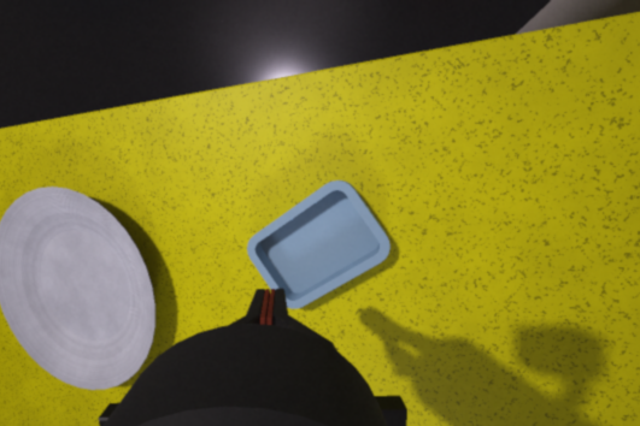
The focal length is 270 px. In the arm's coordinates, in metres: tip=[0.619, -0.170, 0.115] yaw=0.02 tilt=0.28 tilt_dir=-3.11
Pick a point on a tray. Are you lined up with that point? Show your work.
Tray: pixel (320, 244)
Spot straight below the gripper: (308, 249)
Gap right in the picture ≈ 0.011 m
Gap up in the picture ≈ 0.005 m
Picture right, in the arm's axes = (cos(yaw), sin(yaw)) = (cos(0.02), sin(0.02)) = (1.000, 0.020)
Picture up, in the arm's axes = (-sin(yaw), cos(yaw)) = (-0.020, 1.000)
Move = gap right × picture right + gap up × picture up = 0.011 × (1.000, 0.020) + 0.005 × (-0.020, 1.000) = (0.011, 0.005) m
Goal = tip + move = (0.619, -0.170) + (0.011, 0.005) = (0.630, -0.165) m
Distance to move = √(0.011² + 0.005²) = 0.012 m
Lined up (within 0.02 m)? 0.012 < 0.02, so yes
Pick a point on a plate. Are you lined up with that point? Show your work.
Plate: pixel (74, 288)
Spot straight below the gripper: (308, 249)
Gap right in the picture ≈ -0.312 m
Gap up in the picture ≈ -0.068 m
Picture right, in the arm's axes = (cos(yaw), sin(yaw)) = (cos(0.02), sin(0.02)) = (1.000, 0.020)
Picture up, in the arm's axes = (-sin(yaw), cos(yaw)) = (-0.020, 1.000)
Move = gap right × picture right + gap up × picture up = -0.312 × (1.000, 0.020) + (-0.068) × (-0.020, 1.000) = (-0.311, -0.074) m
Goal = tip + move = (0.619, -0.170) + (-0.311, -0.074) = (0.308, -0.244) m
Distance to move = √((-0.311)² + (-0.074)²) = 0.320 m
Lined up (within 0.02 m)? 0.320 ≥ 0.02, so no
